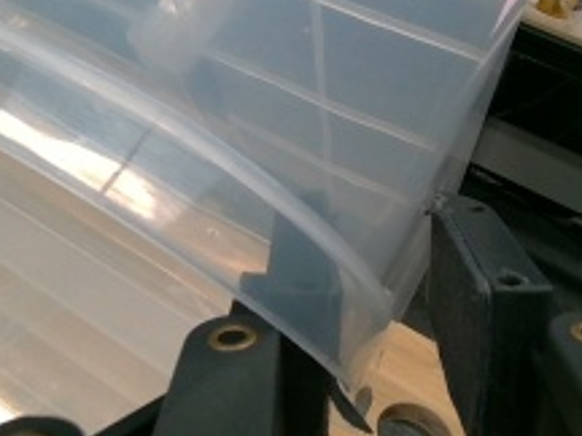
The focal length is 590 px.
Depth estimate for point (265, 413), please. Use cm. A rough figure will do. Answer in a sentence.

The scene depth at point (265, 413) is 6 centimetres.

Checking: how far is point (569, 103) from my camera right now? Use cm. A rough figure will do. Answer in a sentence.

The estimated depth of point (569, 103) from the camera is 162 centimetres.

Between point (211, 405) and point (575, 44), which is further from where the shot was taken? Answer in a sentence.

Of point (575, 44) and point (211, 405), the one with the larger depth is point (575, 44).

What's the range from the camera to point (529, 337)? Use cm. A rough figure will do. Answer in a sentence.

The estimated depth of point (529, 337) from the camera is 7 centimetres.

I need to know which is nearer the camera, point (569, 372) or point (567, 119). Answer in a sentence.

Out of point (569, 372) and point (567, 119), closest to the camera is point (569, 372).

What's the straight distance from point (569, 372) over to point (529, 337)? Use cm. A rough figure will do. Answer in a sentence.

The segment joining point (569, 372) and point (529, 337) has a length of 1 centimetre.

